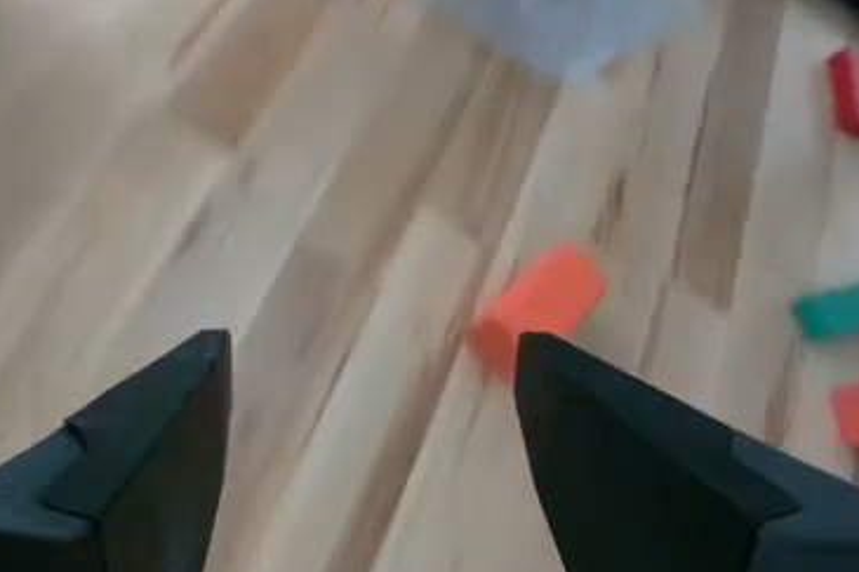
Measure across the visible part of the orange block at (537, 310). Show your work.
Real size: about 6.7 cm
Edges: (485, 363), (588, 259)
Size in the image = sqrt((588 - 485)^2 + (363 - 259)^2) = 146 px
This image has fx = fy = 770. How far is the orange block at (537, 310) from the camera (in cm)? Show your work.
Distance = focal length * real size / size in the image = 770 * 6.7 / 146 = 35.3 cm
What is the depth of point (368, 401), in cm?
32.0
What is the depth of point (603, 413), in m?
0.082
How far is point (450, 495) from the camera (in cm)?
31.6
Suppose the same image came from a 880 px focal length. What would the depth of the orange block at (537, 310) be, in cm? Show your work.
Distance = focal length * real size / size in the image = 880 * 6.7 / 146 = 40.4 cm
